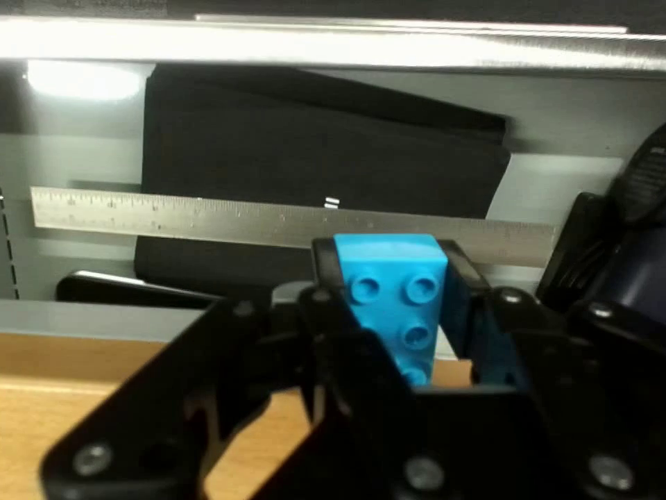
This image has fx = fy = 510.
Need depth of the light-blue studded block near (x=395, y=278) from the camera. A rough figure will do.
Approximately 6 in.

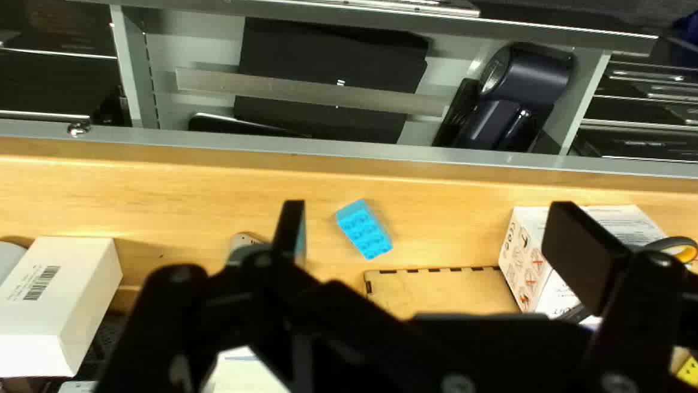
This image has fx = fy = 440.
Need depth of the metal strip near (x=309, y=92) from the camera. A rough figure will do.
Approximately 21 in.

